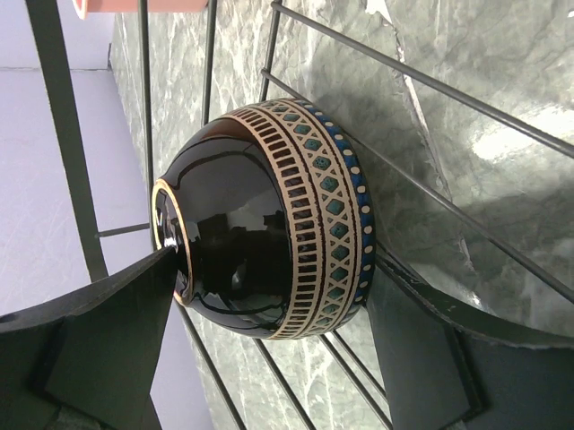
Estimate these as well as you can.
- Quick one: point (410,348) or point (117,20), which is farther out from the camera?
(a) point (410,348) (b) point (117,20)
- b
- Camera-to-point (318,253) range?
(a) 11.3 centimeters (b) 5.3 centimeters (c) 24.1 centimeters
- a
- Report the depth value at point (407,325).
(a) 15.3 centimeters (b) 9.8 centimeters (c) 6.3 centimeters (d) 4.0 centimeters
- b
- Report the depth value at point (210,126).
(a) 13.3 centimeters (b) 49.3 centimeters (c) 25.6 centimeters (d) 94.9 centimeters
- a
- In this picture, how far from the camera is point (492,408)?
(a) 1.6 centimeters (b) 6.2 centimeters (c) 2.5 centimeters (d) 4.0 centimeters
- b
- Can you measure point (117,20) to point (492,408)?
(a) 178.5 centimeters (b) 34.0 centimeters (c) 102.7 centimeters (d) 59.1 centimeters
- d
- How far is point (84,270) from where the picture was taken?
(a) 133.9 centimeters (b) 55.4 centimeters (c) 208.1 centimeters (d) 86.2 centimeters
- b
